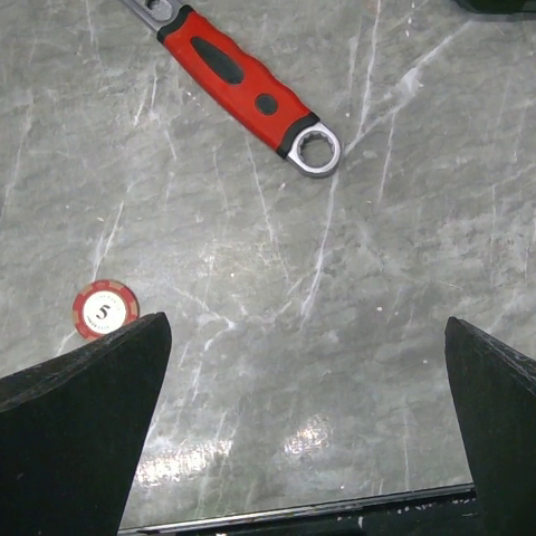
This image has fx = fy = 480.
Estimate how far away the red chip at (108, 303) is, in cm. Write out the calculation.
Real span ≈ 4.0 cm
Opposite edges: (74, 321), (132, 292)
Span in pixels = √((132 − 74)² + (321 − 292)²) = 65 px
Depth = focal length × real span ÷ span in pixels = 480 × 4.0 ÷ 65 = 29.5 cm
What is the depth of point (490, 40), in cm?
31.6
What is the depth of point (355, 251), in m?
0.31
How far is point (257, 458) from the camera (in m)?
0.30
